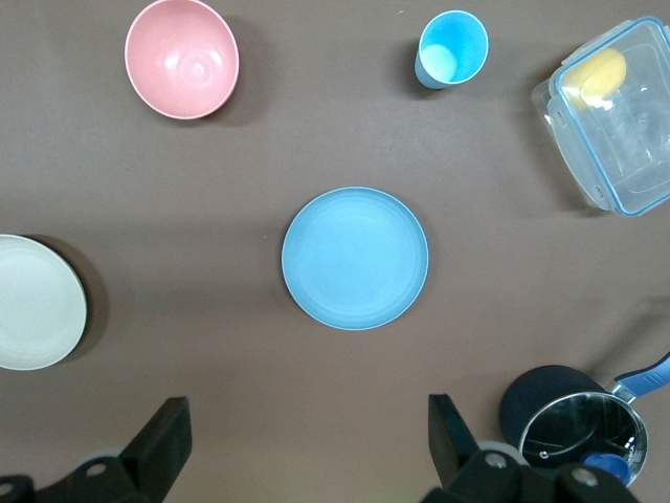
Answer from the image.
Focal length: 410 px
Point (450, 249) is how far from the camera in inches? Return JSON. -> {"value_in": 22.3}
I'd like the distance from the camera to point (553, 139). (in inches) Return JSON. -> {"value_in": 21.1}
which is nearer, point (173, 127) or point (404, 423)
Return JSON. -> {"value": "point (173, 127)"}
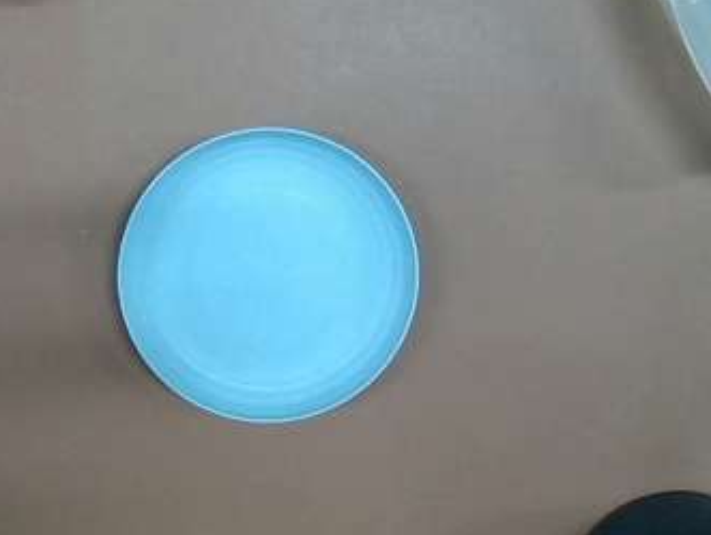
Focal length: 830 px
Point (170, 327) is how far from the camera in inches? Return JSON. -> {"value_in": 21.9}
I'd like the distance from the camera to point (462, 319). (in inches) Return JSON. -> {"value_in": 23.2}
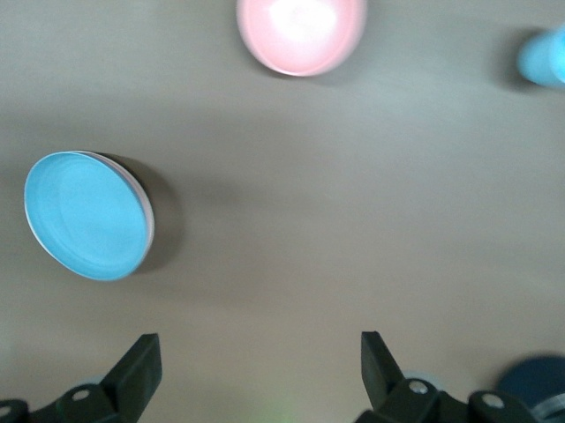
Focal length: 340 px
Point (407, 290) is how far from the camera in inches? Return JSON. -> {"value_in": 21.1}
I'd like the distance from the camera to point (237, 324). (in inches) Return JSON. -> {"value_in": 22.9}
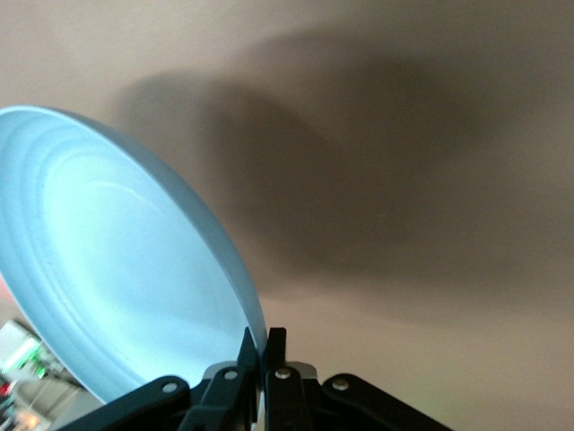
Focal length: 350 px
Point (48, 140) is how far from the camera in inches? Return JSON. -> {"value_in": 6.1}
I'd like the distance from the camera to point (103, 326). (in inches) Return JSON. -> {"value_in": 8.6}
